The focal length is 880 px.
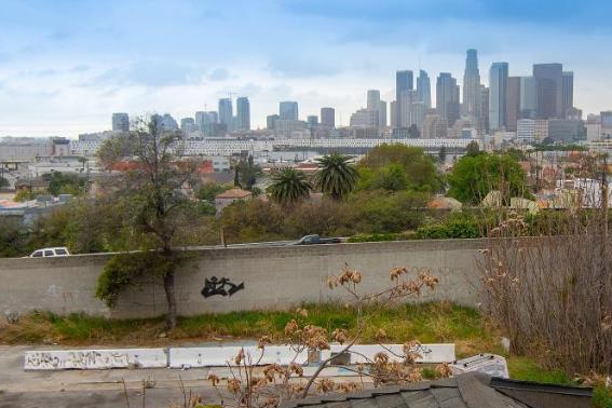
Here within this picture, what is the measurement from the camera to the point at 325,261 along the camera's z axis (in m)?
35.3

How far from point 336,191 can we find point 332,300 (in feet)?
120

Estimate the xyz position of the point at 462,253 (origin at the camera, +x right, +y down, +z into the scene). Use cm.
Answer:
(633, 199, 3491)

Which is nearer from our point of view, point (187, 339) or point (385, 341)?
point (385, 341)

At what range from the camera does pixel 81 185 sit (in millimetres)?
46873

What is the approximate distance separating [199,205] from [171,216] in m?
1.69

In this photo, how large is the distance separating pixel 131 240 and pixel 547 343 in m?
17.4

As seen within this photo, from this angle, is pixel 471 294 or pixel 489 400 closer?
pixel 489 400

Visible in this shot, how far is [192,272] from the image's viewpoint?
35.2 m

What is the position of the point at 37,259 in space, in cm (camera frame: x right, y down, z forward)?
(-1004, 217, 3475)

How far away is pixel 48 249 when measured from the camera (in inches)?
1874

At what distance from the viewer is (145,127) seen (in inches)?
1388

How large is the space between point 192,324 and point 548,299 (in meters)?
15.4

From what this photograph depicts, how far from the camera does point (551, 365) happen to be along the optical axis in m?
23.7

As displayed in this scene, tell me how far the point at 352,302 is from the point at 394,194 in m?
34.1

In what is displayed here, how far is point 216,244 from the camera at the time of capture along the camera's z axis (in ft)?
139

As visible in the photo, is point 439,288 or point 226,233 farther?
point 226,233

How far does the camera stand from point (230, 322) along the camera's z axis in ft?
113

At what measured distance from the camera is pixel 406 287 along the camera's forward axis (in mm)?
15326

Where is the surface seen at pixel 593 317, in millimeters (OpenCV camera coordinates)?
(7720, 3065, 22723)

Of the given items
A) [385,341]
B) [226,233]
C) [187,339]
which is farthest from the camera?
[226,233]

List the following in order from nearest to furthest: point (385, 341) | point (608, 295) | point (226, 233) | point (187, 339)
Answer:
point (608, 295) < point (385, 341) < point (187, 339) < point (226, 233)

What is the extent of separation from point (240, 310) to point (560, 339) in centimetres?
1514
